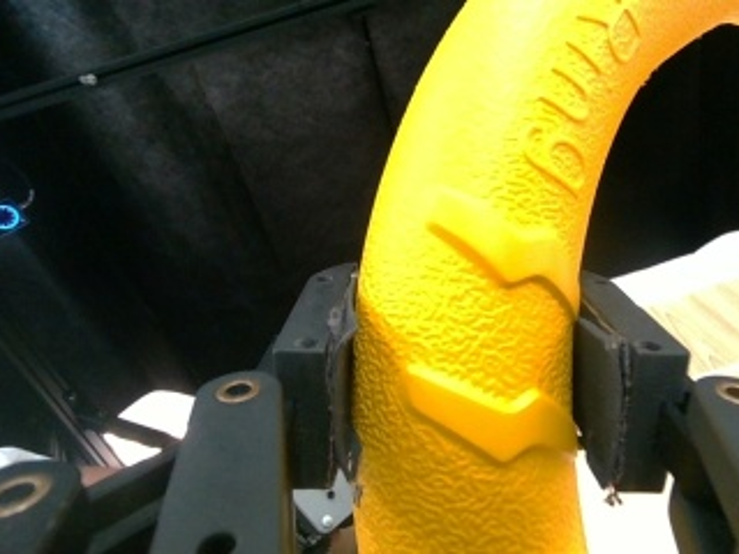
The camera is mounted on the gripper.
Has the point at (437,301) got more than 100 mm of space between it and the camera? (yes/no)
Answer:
no
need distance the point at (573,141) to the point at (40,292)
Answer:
About 1473 mm.
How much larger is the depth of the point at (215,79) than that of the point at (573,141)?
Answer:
990 mm farther.
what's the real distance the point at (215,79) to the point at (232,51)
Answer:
~66 mm
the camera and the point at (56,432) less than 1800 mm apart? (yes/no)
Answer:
yes
